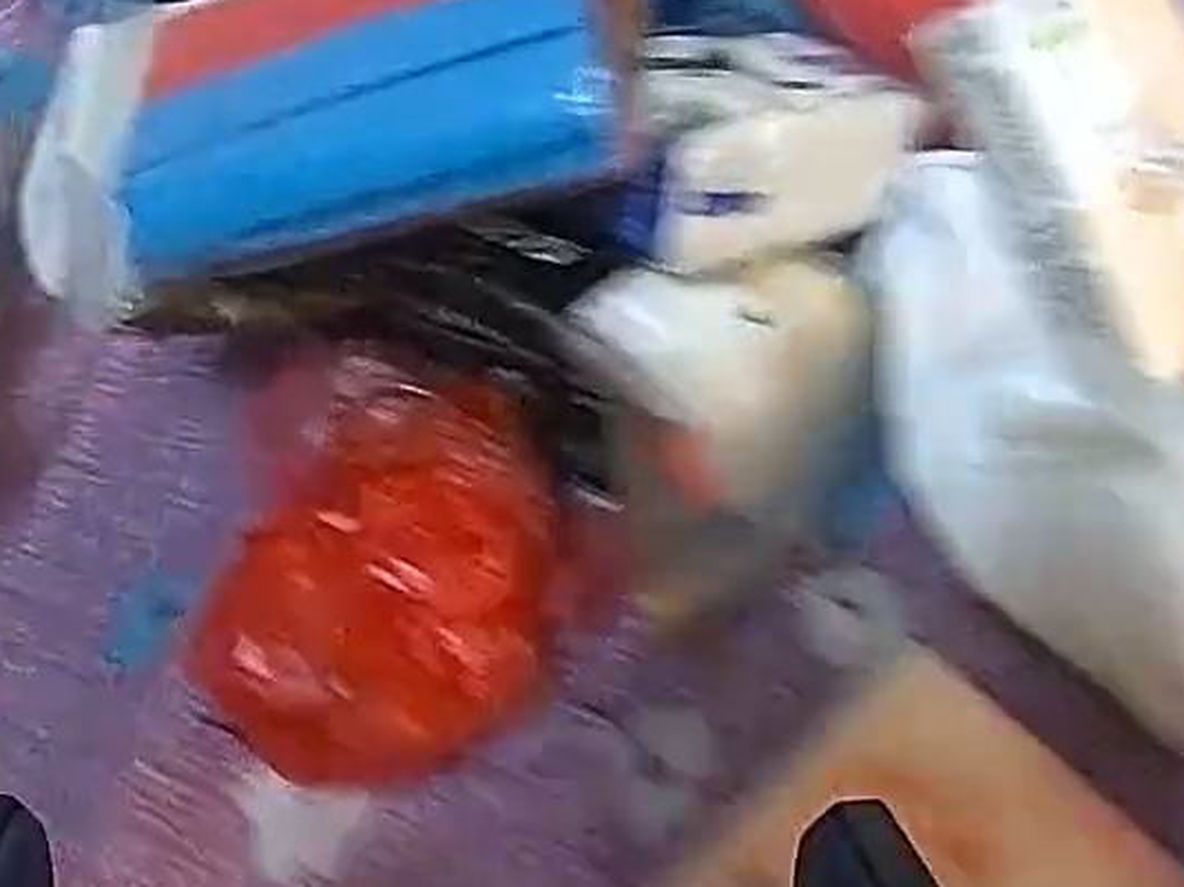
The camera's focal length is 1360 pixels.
### Could a parallel gripper set to 80 mm close around the red bag? Write 1 for yes and 0 for no.
1

